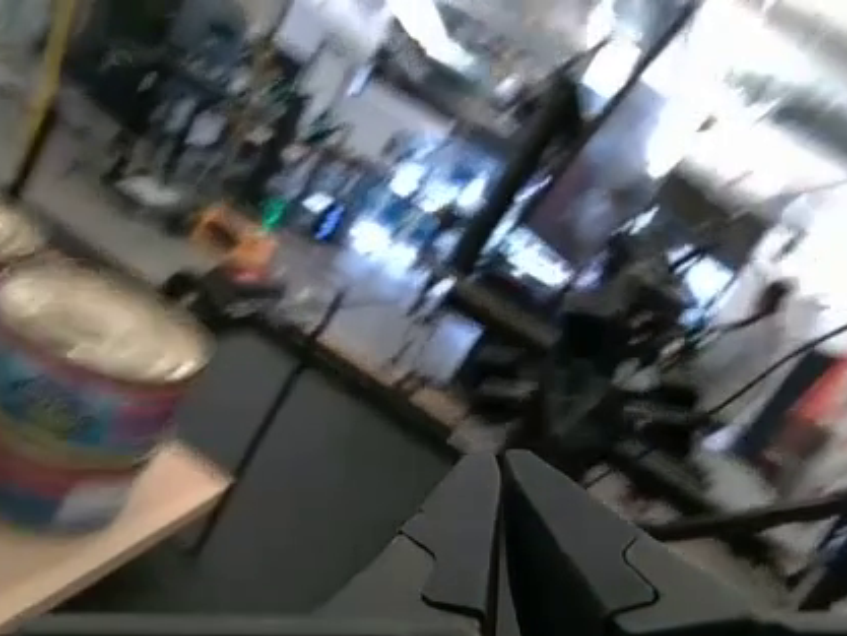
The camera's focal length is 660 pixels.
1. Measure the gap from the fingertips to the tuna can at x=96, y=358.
19.2 centimeters
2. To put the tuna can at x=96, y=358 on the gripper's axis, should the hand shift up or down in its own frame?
down
